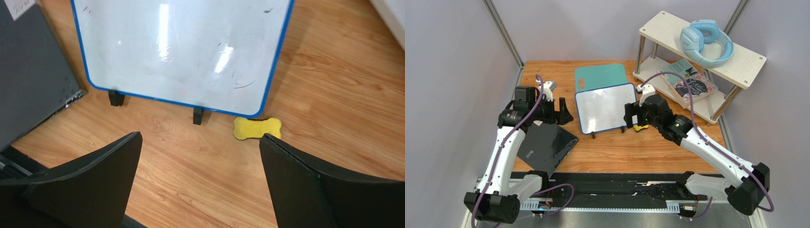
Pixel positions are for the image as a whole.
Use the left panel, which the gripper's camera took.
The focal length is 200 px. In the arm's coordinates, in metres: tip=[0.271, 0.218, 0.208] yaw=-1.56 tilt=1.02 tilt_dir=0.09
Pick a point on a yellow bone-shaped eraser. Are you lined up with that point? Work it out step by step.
Yellow bone-shaped eraser: pixel (258, 128)
Going straight down, the gripper lands at: (215, 139)
Offset right in the image: about 0.068 m
Offset up in the image: about 0.015 m
Image right, in the arm's axes = (cos(yaw), sin(yaw)) = (cos(-1.56), sin(-1.56)) = (0.011, -1.000)
Image up, in the arm's axes = (-sin(yaw), cos(yaw)) = (1.000, 0.011)
Move = offset right * image right + offset up * image up = 0.068 * (0.011, -1.000) + 0.015 * (1.000, 0.011) = (0.016, -0.068) m
Target = tip + move = (0.271, 0.218) + (0.016, -0.068) = (0.287, 0.150) m
Distance to move = sqrt(0.016^2 + (-0.068)^2) = 0.070 m
Lined up (within 0.02 m)? 0.070 >= 0.02, so no
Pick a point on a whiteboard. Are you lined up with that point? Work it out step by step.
Whiteboard: pixel (180, 47)
Going straight down, the gripper lands at: (215, 139)
Offset right in the image: about -0.037 m
Offset up in the image: about 0.115 m
Image right, in the arm's axes = (cos(yaw), sin(yaw)) = (cos(-1.56), sin(-1.56)) = (0.011, -1.000)
Image up, in the arm's axes = (-sin(yaw), cos(yaw)) = (1.000, 0.011)
Move = offset right * image right + offset up * image up = -0.037 * (0.011, -1.000) + 0.115 * (1.000, 0.011) = (0.115, 0.038) m
Target = tip + move = (0.271, 0.218) + (0.115, 0.038) = (0.386, 0.256) m
Distance to move = sqrt(0.115^2 + 0.038^2) = 0.121 m
Lined up (within 0.02 m)? 0.121 >= 0.02, so no
